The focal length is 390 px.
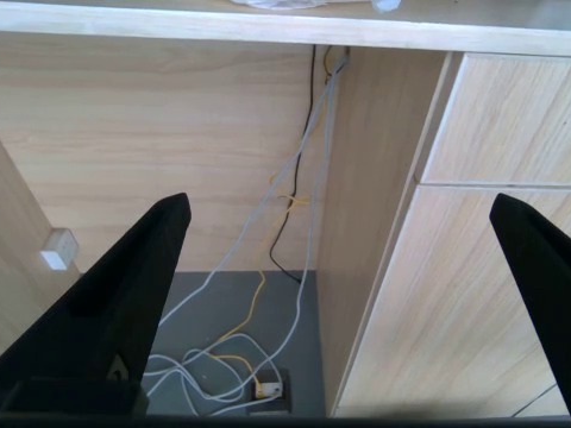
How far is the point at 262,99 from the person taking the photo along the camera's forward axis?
85.3cm

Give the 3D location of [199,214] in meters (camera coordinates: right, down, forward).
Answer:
(-0.227, 0.006, 1.099)

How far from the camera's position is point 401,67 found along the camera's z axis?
1.335 feet

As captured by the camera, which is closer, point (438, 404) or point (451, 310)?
point (451, 310)

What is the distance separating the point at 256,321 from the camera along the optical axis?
3.732ft

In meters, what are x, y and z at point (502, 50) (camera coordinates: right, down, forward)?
(0.154, -0.115, 0.275)

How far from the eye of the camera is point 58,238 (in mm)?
1083

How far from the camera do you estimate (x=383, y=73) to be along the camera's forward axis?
0.477 m

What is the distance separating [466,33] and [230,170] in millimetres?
765

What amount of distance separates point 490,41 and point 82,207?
1.042m

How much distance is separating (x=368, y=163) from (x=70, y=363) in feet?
1.670

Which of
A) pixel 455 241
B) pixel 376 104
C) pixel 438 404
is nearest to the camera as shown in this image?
pixel 455 241

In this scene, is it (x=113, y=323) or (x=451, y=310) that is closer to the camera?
(x=113, y=323)

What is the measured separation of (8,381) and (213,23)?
24.2 cm

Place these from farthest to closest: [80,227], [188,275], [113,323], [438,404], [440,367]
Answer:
[188,275], [80,227], [438,404], [440,367], [113,323]

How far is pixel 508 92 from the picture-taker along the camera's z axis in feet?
0.982

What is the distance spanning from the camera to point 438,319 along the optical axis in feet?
1.819

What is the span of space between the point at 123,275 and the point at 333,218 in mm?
760

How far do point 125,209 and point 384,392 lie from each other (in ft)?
2.541

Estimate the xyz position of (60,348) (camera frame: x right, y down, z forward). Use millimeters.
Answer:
(-41, 25, 77)

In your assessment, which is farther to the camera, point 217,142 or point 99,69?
point 217,142

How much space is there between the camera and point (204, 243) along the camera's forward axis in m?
1.171

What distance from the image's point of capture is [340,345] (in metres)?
0.748
